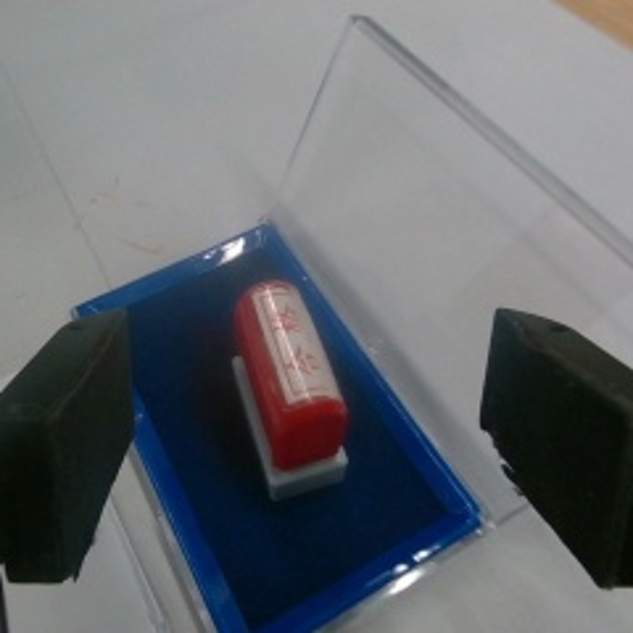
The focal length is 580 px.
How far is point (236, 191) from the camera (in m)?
0.261
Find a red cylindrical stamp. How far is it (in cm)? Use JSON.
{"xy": [301, 412], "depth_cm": 14.1}
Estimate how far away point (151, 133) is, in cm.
28.4
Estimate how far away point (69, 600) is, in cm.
17.1
